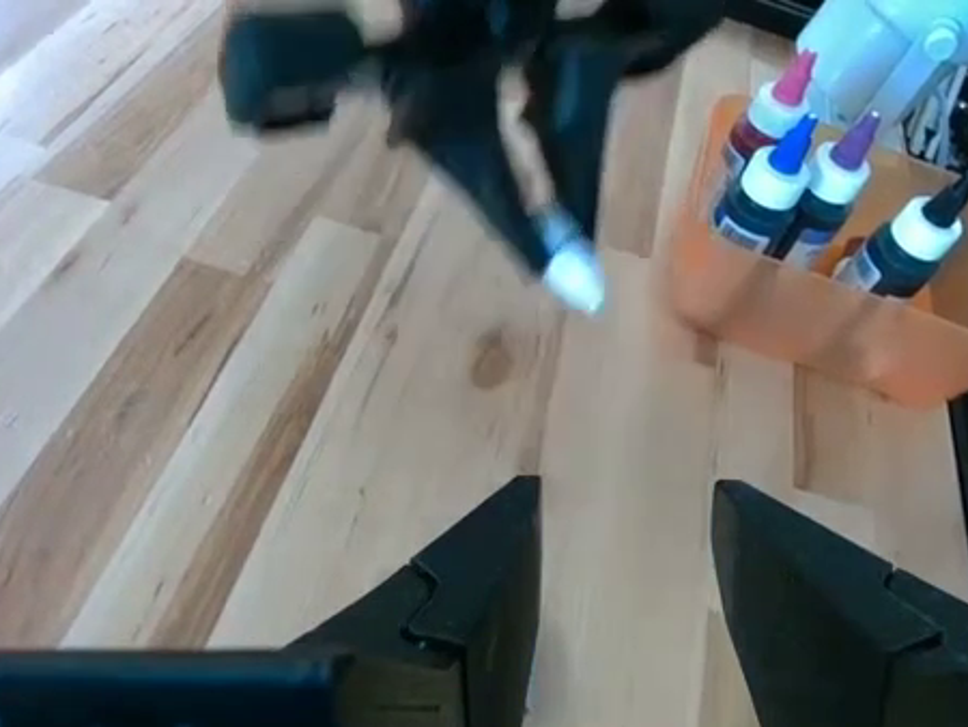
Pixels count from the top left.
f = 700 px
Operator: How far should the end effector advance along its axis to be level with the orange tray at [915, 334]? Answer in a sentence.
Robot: For the fingertips to be even with the orange tray at [915, 334], the arm must advance 9.1 inches.
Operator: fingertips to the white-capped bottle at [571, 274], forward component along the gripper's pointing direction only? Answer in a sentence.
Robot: In the gripper's forward direction, the gap from the tips to the white-capped bottle at [571, 274] measures 6.3 inches.
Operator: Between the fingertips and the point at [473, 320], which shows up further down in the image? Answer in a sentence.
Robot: In the image, the fingertips appear further down.
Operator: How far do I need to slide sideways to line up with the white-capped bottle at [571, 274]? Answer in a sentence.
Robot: To be in line with the white-capped bottle at [571, 274], the fingertips should slide 0.5 inches left.
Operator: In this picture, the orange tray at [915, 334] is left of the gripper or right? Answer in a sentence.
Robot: Compared with the jaws, the orange tray at [915, 334] is off to the right.
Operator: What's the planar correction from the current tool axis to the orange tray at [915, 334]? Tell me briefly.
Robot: It's 6.1 inches right and 1.3 inches down.
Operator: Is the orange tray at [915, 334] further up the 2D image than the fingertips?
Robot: Yes.
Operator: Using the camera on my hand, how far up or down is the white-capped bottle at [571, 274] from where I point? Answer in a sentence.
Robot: Measured in the wrist cam image, the white-capped bottle at [571, 274]'s vertical distance from the end effector's aim line is 0.4 inches up.
